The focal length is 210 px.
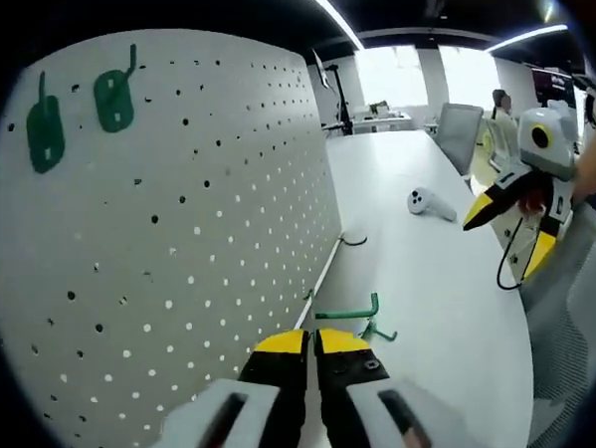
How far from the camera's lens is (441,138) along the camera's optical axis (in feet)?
3.116

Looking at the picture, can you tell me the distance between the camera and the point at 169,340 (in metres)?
0.113

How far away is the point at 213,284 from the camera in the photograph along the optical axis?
15.6cm

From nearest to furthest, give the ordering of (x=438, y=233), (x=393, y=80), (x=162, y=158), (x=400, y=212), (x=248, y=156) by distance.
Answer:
(x=162, y=158), (x=248, y=156), (x=438, y=233), (x=400, y=212), (x=393, y=80)

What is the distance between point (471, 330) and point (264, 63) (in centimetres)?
43.0

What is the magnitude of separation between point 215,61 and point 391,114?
379.0 cm

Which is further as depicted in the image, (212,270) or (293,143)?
(293,143)

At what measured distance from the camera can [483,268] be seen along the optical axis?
0.823 feet

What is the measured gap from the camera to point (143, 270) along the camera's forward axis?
0.341 ft

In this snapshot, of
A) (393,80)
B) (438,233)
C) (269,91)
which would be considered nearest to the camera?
(269,91)

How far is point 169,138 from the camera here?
117 millimetres

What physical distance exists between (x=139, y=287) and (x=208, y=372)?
0.100 m

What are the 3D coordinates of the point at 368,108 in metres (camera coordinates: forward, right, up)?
(3.271, 1.258, 2.131)

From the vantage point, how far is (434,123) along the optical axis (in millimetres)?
3848

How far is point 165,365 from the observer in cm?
10.4

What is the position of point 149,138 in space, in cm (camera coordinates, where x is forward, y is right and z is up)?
(10.3, -9.6, 5.6)

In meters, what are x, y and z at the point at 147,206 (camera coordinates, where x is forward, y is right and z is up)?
(0.108, -0.095, 0.012)

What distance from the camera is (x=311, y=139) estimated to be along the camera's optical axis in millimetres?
316

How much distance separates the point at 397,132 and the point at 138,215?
1.811 metres

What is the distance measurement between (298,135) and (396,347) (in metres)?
0.311

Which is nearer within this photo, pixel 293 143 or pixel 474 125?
pixel 293 143

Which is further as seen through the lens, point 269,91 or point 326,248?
point 326,248

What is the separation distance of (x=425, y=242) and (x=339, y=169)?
0.593 metres
